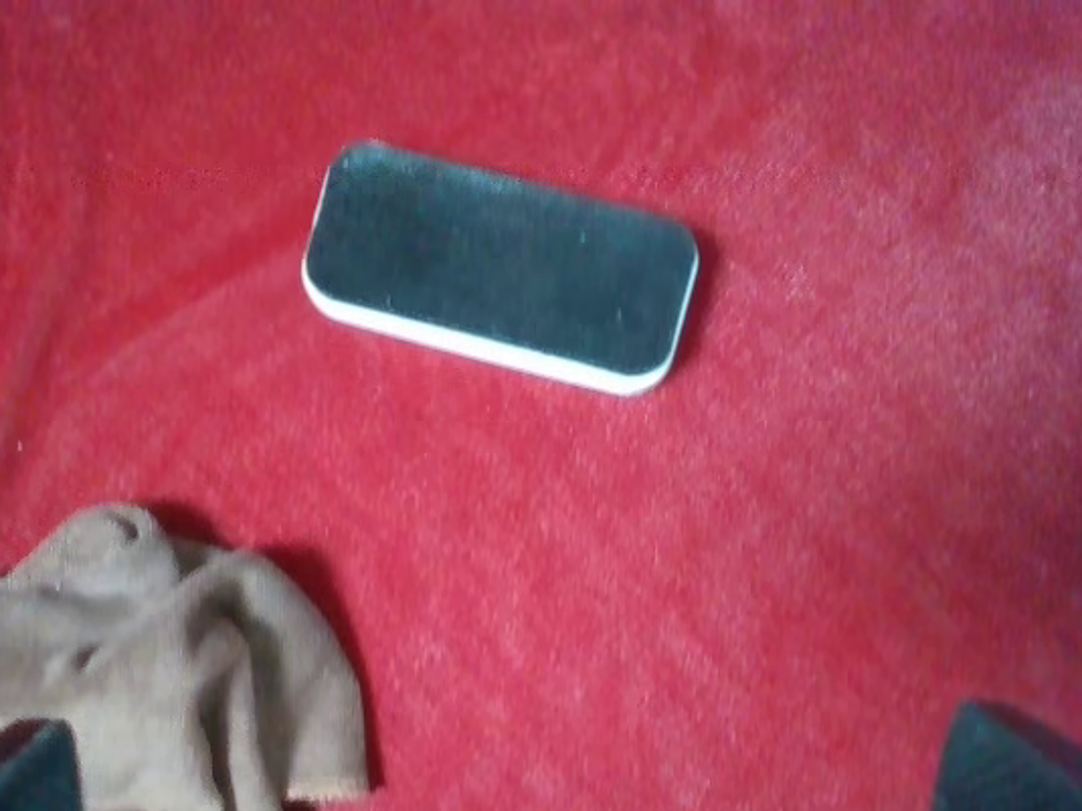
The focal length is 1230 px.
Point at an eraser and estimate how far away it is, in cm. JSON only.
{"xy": [500, 265], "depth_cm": 41.1}
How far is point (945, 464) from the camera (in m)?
0.424
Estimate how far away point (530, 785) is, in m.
0.429
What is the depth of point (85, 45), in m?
0.449
